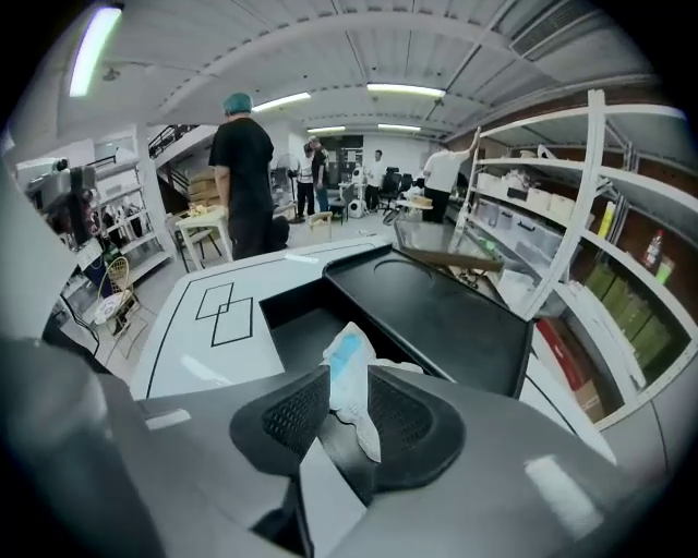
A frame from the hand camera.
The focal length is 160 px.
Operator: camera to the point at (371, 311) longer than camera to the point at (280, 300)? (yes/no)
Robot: no
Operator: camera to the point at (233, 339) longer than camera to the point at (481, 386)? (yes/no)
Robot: yes
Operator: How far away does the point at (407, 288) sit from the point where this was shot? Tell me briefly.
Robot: Maybe 19.9 centimeters.
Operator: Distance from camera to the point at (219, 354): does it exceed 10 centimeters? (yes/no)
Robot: yes
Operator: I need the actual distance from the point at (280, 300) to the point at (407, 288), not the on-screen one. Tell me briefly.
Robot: It's about 16.2 centimeters.
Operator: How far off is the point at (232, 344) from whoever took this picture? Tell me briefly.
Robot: 20.3 centimeters.
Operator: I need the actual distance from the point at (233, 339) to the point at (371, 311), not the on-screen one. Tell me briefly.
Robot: ~20.8 centimeters
